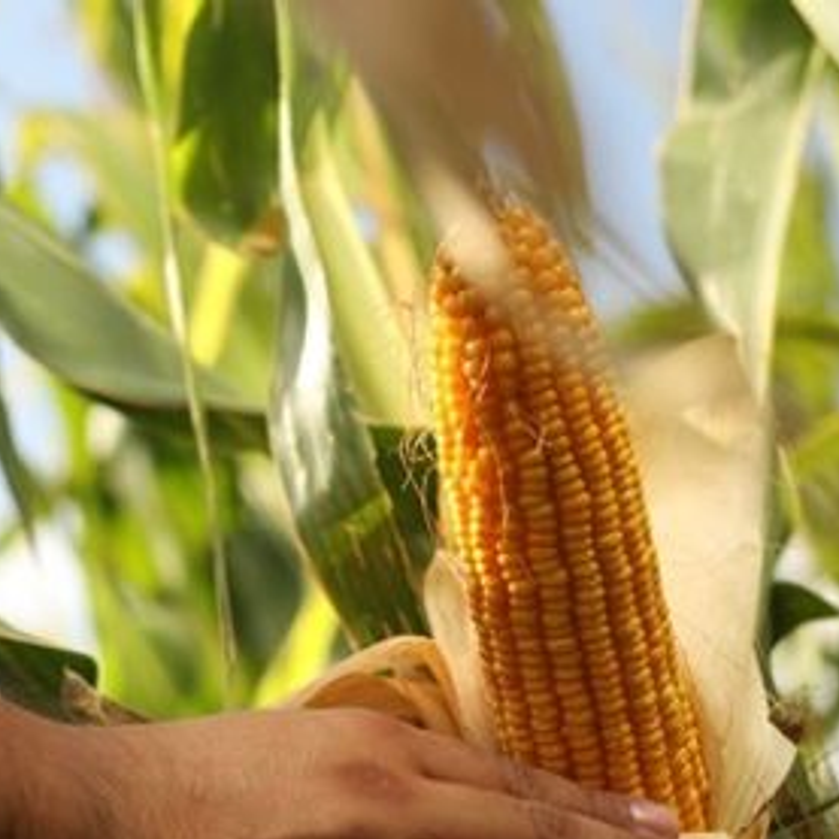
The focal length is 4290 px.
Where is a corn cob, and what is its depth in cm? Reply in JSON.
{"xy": [558, 525], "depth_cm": 110.4}
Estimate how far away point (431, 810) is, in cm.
111.5
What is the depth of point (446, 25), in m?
0.730
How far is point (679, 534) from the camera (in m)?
1.180
